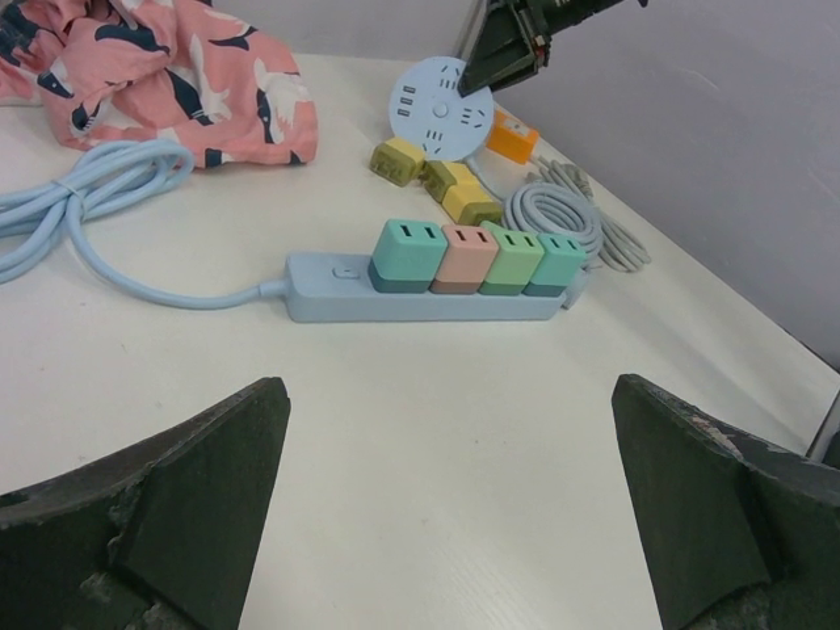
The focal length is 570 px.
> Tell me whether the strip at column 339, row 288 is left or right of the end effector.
left
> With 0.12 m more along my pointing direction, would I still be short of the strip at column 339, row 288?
yes
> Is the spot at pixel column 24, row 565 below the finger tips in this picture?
yes
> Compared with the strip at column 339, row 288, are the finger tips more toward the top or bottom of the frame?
bottom
